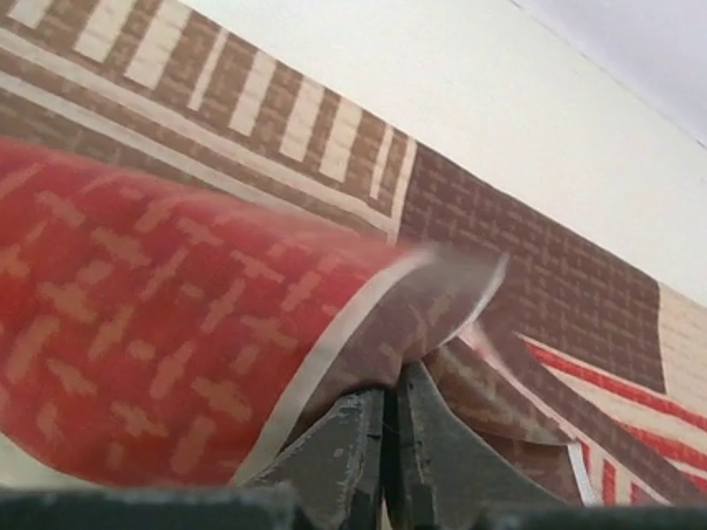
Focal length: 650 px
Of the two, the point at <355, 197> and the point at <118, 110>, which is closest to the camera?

point at <118, 110>

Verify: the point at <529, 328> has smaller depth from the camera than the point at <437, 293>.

no

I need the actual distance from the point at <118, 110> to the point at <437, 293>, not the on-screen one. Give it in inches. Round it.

7

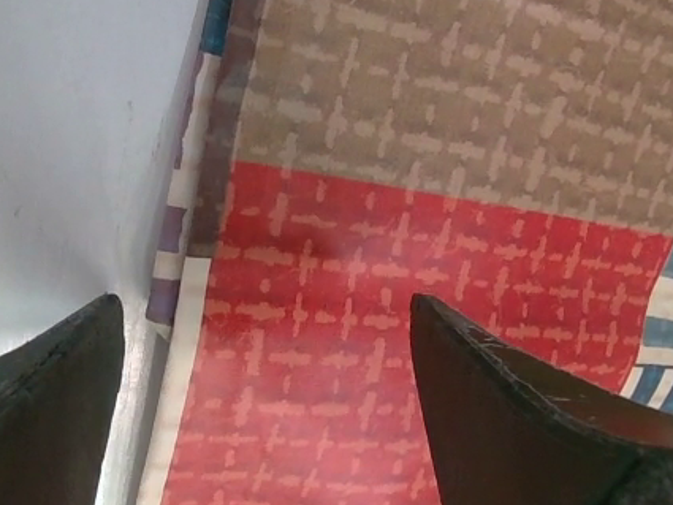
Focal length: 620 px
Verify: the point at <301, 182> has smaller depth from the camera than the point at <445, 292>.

yes

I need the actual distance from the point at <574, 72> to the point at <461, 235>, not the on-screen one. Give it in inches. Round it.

2

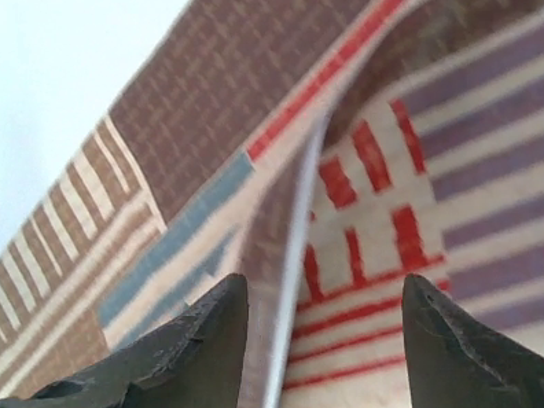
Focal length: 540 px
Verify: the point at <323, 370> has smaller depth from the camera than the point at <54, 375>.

yes

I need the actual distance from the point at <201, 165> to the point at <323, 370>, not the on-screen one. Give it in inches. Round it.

5

